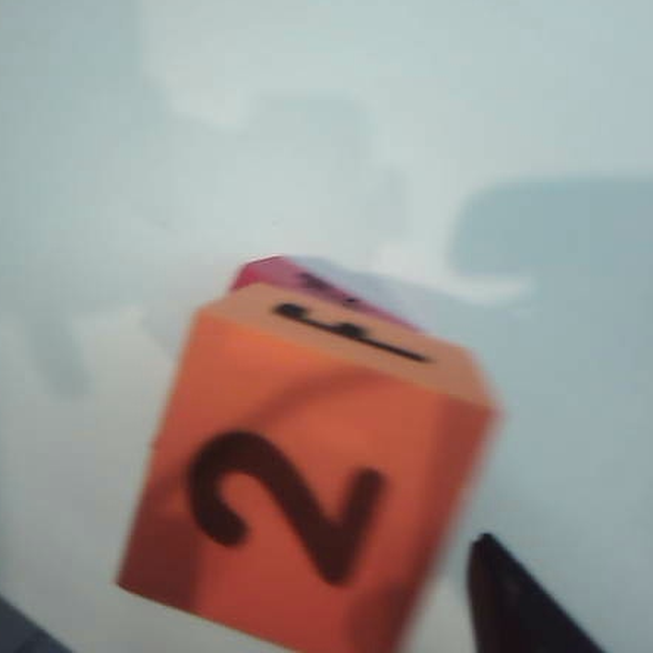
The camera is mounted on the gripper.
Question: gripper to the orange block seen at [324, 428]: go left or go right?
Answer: right

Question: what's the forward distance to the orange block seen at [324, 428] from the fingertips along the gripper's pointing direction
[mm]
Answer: 16

